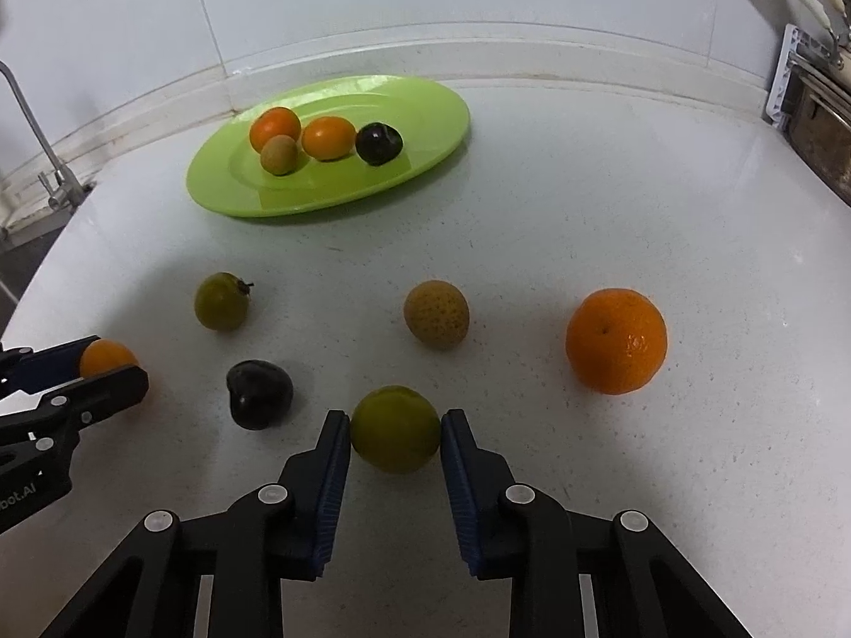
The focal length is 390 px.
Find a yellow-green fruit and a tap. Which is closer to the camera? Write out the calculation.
Yellow-green fruit: at (394, 424), depth ≈ 11.0 cm
Tap: at (75, 191), depth ≈ 34.0 cm
Compare the depths: 11.0 < 34.0
Closer: yellow-green fruit
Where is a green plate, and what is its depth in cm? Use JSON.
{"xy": [226, 180], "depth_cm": 25.1}
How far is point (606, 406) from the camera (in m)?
0.136
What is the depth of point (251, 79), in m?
0.342
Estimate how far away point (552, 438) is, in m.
0.132
